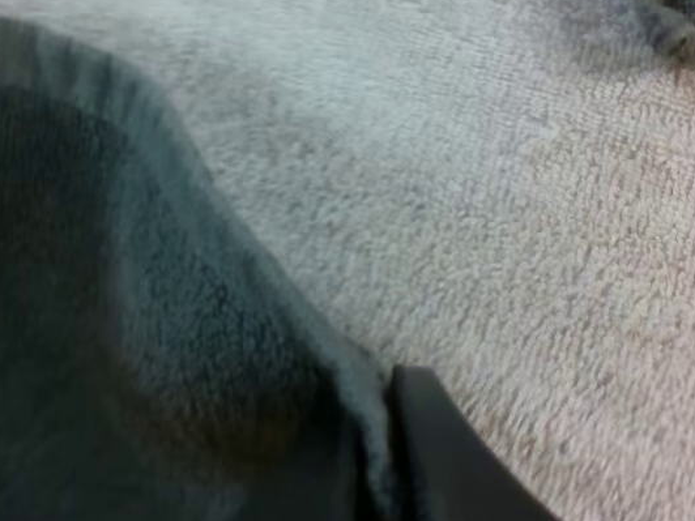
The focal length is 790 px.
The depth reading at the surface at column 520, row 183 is 8.3 inches.
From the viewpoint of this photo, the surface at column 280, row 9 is 8.7 inches away.
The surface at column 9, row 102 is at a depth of 8.7 inches.
